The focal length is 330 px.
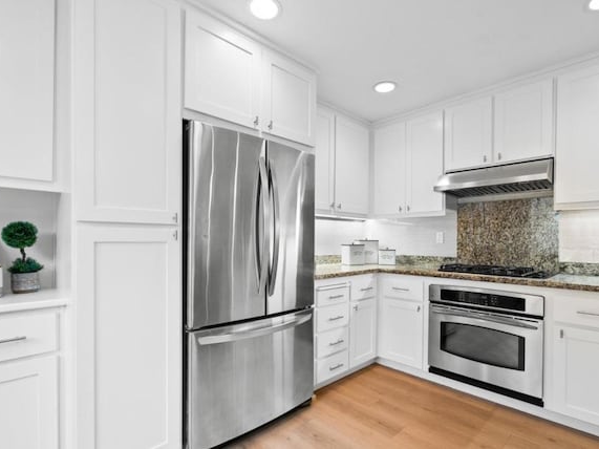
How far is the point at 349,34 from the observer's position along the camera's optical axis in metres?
2.07

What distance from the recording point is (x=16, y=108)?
145cm

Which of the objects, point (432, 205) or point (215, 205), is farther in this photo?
point (432, 205)

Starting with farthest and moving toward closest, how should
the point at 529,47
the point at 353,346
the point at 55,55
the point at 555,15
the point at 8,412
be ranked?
the point at 353,346
the point at 529,47
the point at 555,15
the point at 55,55
the point at 8,412

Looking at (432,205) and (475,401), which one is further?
(432,205)

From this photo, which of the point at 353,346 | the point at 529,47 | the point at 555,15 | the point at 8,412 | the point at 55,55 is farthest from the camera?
the point at 353,346

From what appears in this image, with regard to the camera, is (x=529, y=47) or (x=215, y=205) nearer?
(x=215, y=205)

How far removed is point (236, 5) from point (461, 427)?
291 centimetres

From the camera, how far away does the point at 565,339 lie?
2.09 metres

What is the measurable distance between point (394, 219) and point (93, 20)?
3.07 metres

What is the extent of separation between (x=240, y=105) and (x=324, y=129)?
1241 mm

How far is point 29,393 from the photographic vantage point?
136 cm

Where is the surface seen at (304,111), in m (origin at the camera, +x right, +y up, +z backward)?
(0.04, 0.83, -2.38)

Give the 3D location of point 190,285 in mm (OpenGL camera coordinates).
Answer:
(-568, -319, -1702)

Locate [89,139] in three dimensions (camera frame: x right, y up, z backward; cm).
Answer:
(-93, 38, -145)

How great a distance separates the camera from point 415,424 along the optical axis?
2.13 metres

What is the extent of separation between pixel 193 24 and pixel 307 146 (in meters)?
1.04

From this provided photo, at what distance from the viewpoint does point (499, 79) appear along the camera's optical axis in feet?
8.55

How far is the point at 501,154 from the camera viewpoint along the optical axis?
2665 mm

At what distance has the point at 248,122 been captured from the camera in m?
2.02

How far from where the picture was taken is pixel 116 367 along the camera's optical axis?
151 cm

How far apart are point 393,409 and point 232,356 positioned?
128cm

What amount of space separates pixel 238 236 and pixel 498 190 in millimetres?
2333
